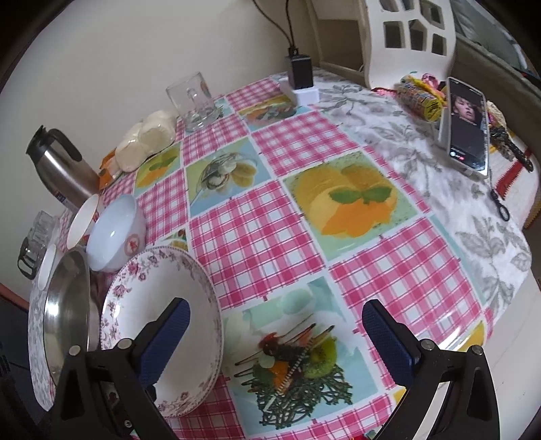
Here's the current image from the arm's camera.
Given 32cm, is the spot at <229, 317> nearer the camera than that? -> Yes
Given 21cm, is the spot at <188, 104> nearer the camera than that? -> No
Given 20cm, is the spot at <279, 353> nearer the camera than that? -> Yes
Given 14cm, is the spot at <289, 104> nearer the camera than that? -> No
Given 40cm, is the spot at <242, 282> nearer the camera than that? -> Yes
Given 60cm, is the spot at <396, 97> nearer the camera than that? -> Yes
